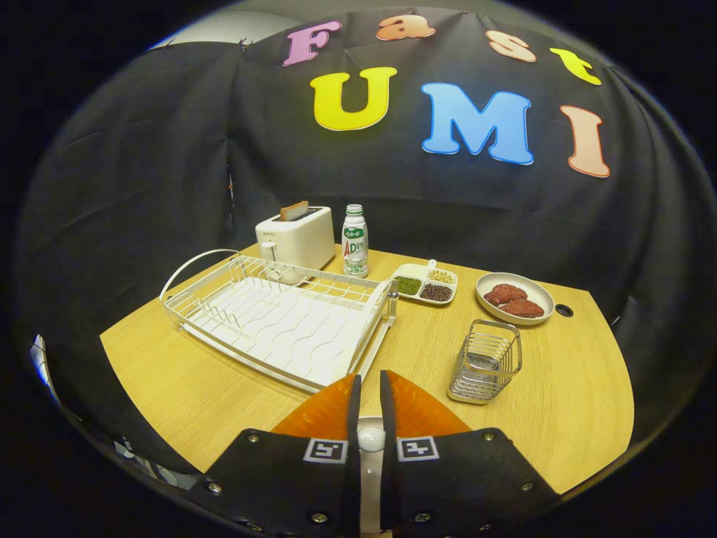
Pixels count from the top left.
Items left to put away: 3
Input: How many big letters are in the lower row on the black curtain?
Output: Three letters
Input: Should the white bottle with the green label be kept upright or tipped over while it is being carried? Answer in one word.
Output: Upright
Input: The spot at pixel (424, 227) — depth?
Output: Maybe 76.7 centimeters.
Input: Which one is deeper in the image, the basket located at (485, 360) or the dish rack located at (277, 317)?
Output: The dish rack.
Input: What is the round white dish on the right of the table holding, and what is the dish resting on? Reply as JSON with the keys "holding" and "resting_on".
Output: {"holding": "reddish-brown patties", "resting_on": "table"}
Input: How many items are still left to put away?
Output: 3 items
